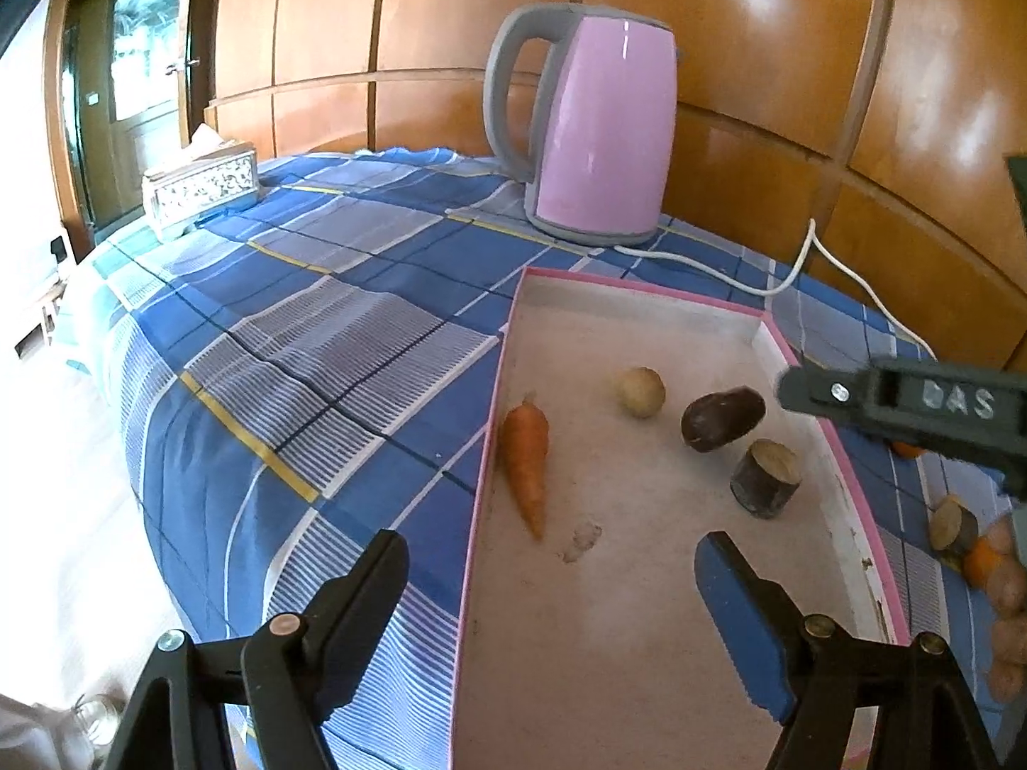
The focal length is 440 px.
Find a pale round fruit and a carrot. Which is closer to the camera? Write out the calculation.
Pale round fruit: at (638, 386), depth ≈ 23.2 cm
Carrot: at (524, 434), depth ≈ 19.6 cm
Depths: 19.6 < 23.2
Closer: carrot
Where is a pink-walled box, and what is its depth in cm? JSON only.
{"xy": [603, 703], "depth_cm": 13.4}
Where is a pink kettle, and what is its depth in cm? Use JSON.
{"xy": [595, 169], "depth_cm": 36.0}
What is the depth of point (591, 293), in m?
0.302
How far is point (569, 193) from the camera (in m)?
0.381
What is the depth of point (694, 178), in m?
0.494
